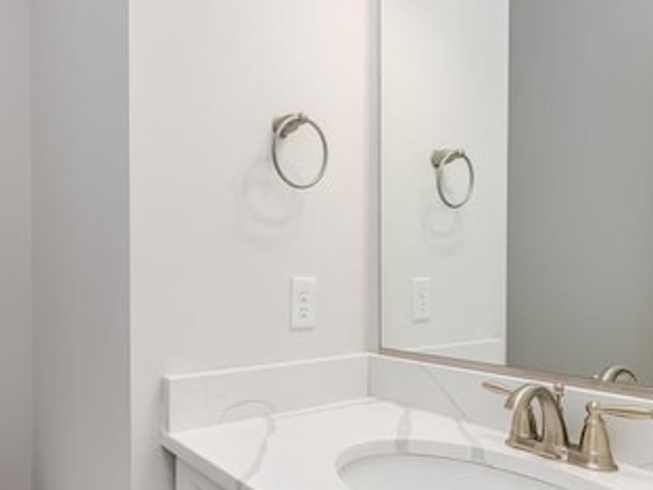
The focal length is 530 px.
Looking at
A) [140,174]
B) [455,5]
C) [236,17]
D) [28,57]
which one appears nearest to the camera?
[140,174]

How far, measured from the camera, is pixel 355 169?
1.30m

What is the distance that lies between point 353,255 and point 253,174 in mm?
331

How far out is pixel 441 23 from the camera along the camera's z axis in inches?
51.1

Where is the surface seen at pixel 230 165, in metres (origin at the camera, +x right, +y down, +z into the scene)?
(-0.20, -0.15, 1.04)

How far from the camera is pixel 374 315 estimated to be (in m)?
1.29

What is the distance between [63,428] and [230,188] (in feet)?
2.58

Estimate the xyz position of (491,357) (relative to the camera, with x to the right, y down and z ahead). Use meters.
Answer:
(0.31, 0.23, 1.12)

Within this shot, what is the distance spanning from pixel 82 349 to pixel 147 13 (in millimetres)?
702

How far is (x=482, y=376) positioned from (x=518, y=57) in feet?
2.03

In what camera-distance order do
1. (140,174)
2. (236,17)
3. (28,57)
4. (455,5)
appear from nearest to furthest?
1. (140,174)
2. (236,17)
3. (455,5)
4. (28,57)

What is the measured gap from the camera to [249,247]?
1.06 m

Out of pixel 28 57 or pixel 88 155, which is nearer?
pixel 88 155

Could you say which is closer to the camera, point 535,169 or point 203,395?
point 203,395

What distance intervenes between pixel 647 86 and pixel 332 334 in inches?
27.4

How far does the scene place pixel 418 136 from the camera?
1.29 metres

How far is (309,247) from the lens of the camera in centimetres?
118

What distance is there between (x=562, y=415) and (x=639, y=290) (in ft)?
0.81

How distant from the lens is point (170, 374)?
0.91m

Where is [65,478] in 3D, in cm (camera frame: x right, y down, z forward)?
(-67, 60, 118)

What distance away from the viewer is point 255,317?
1.05 metres

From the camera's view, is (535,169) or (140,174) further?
(535,169)

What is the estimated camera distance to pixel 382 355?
126 cm
